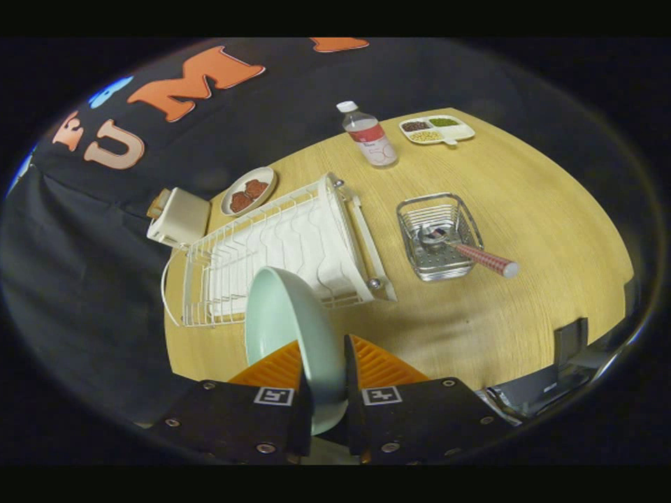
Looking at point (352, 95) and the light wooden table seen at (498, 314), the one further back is point (352, 95).
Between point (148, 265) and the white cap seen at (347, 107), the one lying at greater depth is point (148, 265).
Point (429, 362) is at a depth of 26.0 centimetres.
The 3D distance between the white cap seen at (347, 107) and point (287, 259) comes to 31.8 centimetres.
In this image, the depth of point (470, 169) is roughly 33.4 centimetres.
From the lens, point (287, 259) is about 41.9 centimetres away.
